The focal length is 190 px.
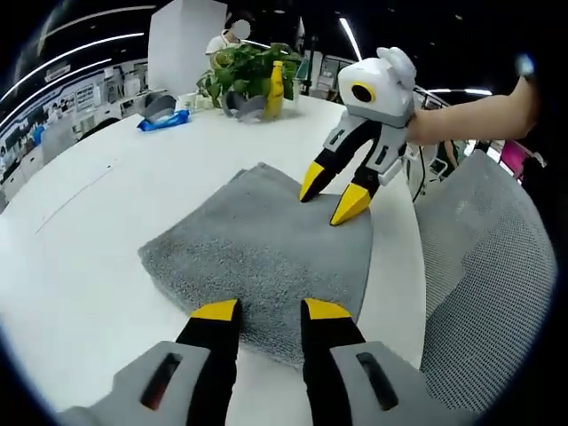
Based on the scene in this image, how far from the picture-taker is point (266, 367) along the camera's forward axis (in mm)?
102

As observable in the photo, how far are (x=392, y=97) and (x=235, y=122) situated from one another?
485 mm

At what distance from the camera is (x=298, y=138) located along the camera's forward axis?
455mm

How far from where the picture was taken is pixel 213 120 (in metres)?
0.52

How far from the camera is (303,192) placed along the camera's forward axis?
21.3cm

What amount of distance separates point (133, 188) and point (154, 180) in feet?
0.13

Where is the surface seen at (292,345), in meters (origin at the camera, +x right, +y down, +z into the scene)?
(0.010, 0.082, 0.098)

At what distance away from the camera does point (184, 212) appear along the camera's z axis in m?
0.21

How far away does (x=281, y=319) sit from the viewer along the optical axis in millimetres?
110

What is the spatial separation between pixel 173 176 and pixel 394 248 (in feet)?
1.12

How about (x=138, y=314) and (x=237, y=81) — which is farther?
(x=237, y=81)

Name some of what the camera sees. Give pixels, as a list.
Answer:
- white table (80, 257)

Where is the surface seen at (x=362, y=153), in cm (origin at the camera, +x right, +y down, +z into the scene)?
(22.8, -16.5, 44.5)

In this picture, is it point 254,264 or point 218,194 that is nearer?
point 254,264

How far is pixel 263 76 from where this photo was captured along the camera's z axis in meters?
0.49

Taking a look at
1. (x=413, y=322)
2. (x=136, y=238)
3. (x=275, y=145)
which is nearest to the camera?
(x=413, y=322)

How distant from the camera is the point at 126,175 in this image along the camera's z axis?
25.9 cm

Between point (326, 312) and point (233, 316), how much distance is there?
50 millimetres
